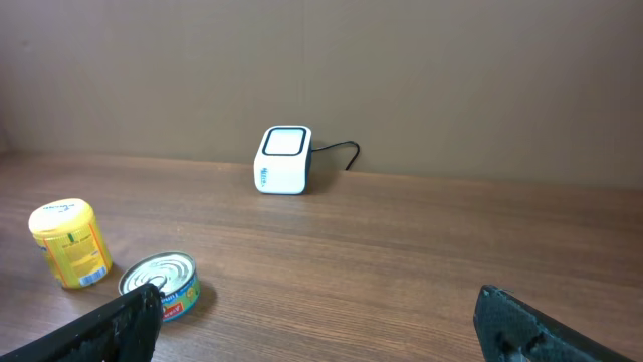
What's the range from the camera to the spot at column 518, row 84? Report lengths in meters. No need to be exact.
0.52 meters.

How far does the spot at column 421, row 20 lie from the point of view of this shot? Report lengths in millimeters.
Its depth is about 518 millimeters.

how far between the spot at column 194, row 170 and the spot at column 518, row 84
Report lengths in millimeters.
Somewhere around 619 millimeters.

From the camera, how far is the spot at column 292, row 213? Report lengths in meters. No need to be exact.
Looks like 0.51 meters.

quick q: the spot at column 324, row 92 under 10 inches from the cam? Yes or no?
No.

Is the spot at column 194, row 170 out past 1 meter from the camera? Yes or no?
No.

